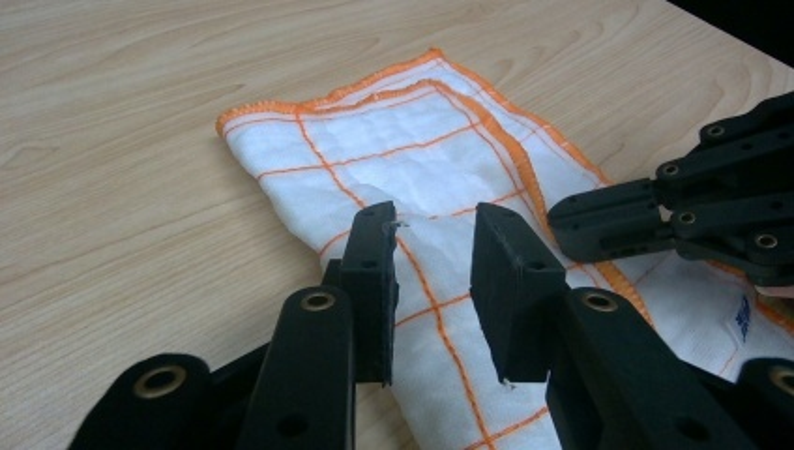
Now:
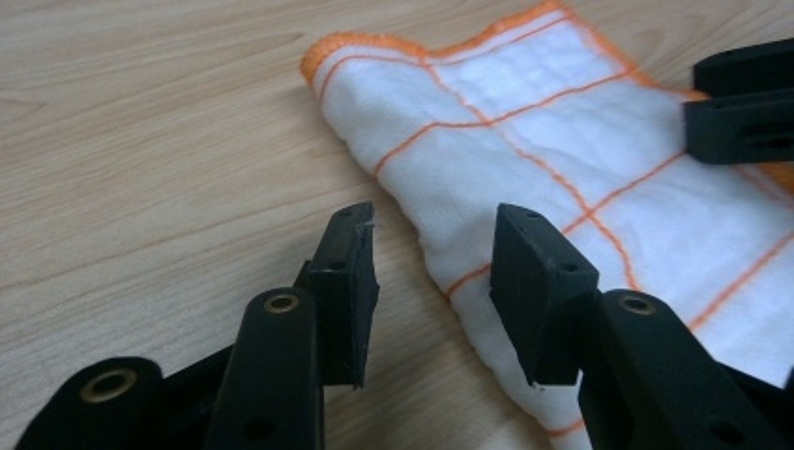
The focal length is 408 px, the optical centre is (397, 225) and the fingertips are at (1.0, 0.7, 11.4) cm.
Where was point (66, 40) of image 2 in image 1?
[68, 103]
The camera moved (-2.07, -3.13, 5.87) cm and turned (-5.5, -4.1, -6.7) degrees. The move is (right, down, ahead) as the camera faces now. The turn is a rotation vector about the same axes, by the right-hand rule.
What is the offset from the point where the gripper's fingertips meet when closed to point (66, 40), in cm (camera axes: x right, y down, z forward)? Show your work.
Match in image 1: (68, 103)
Lens distortion: small
Corrected for the turn = (68, 103) rotated by (5.5, 4.1, 6.7) degrees = (121, 31)
Disparity in x = 121 − 66 = 55 px
Pixels from centre = 121 − 397 = -276 px
Depth = (focal length × move right − pixels from centre × move ahead) / disparity = (408 × (-2.07) − (-276) × 5.87) / 55 = (-844.56 − (-1620.12)) / 55 = 775.56 / 55 = 14.1 cm
Right of the camera ≈ -11.6 cm
Down from the camera ≈ -6.5 cm
From the fingertips = (right, down, depth) − fingertips = (-11.6, -6.5, 14.1) − (1.0, 0.7, 11.4) = (-12.6, -7.2, 2.7) cm
Between the fingers? no
